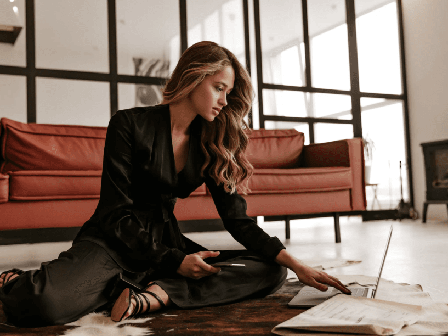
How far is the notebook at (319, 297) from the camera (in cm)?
126.4
